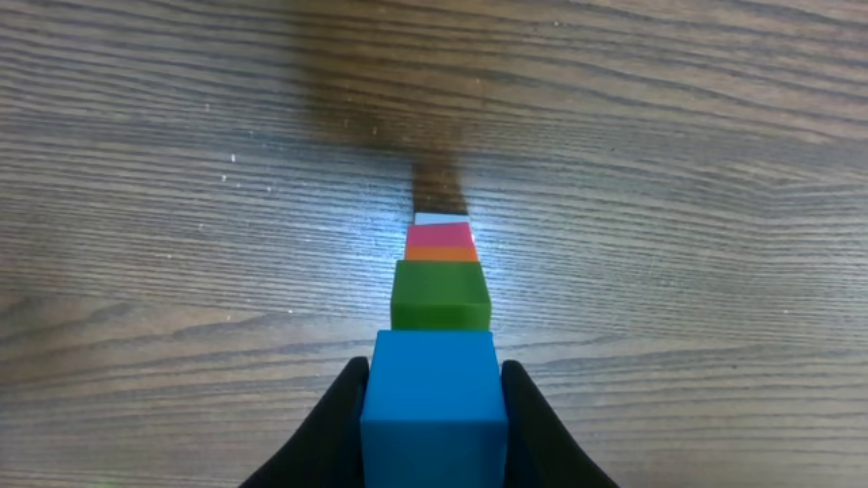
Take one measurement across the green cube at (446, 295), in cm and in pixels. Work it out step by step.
Actual span ~ 2.6 cm
Edge pixels: (392, 294), (489, 296)
Span in pixels = sqrt((489 - 392)**2 + (296 - 294)**2) = 97 px
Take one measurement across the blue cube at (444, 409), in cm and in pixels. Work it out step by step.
Actual span ~ 2.6 cm
Edge pixels: (364, 409), (505, 409)
Span in pixels = 505 - 364 = 141 px
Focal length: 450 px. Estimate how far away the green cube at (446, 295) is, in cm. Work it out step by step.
Distance = focal length * actual span / span in pixels = 450 * 2.6 / 97 = 12.1 cm
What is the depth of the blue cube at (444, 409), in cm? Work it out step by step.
Distance = focal length * actual span / span in pixels = 450 * 2.6 / 141 = 8.3 cm
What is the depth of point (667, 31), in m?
0.187
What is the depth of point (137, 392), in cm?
24.7
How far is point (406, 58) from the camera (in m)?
0.189
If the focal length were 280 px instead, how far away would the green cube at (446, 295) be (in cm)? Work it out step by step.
Distance = focal length * actual span / span in pixels = 280 * 2.6 / 97 = 7.5 cm
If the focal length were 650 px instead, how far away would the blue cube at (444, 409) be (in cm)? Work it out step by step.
Distance = focal length * actual span / span in pixels = 650 * 2.6 / 141 = 12.0 cm
